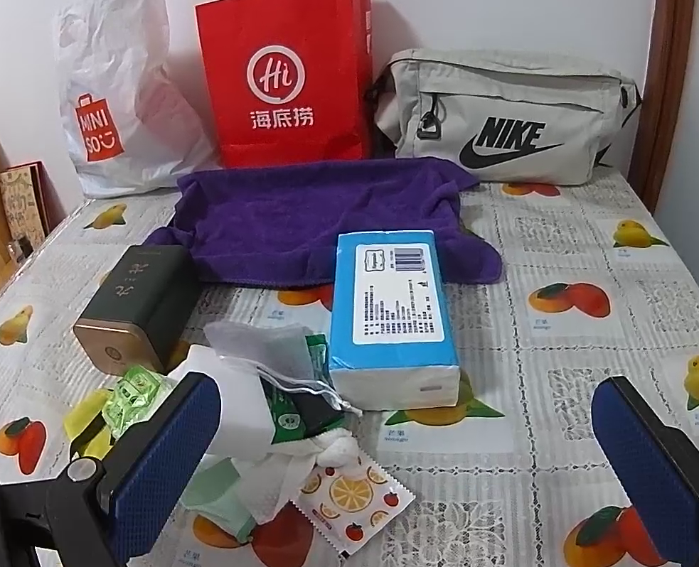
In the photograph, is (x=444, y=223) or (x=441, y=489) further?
(x=444, y=223)

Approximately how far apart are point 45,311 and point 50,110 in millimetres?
576

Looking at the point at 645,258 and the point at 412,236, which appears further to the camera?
the point at 645,258

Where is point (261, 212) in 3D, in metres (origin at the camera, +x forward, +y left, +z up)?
(0.558, 0.116, 0.091)

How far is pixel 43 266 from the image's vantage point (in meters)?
0.516

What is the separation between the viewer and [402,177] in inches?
22.51

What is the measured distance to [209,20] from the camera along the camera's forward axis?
51.1cm

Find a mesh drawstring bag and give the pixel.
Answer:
(269, 344)

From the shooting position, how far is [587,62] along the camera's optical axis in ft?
1.679

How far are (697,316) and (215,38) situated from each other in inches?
27.34

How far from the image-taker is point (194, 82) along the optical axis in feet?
2.242

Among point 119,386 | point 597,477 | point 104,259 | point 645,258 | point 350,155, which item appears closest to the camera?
point 597,477

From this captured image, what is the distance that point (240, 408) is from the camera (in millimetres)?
261

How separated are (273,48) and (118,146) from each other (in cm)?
26.6

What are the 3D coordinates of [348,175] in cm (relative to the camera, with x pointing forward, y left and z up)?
(58.2, 0.2, 14.5)

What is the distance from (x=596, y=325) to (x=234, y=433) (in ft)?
1.057

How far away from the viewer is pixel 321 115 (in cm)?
57.7

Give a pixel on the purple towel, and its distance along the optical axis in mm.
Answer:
(311, 224), 522 mm

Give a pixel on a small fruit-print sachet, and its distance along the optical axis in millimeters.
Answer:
[354, 501], 265 millimeters

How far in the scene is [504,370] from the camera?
1.116 ft

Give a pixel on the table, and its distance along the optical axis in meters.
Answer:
(611, 266), 0.422 meters
